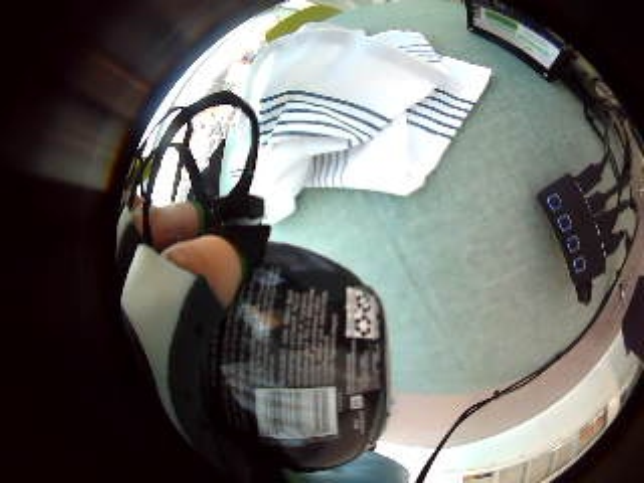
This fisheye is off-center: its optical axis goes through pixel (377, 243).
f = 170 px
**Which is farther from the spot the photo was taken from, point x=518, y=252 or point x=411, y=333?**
point x=411, y=333

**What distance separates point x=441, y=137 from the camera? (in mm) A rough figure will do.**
116

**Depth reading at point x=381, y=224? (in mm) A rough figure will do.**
163

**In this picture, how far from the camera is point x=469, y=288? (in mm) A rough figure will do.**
139

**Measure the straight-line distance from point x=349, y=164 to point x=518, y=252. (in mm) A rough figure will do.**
176

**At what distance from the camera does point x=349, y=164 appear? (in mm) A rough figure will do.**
149

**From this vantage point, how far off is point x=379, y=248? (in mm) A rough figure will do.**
169

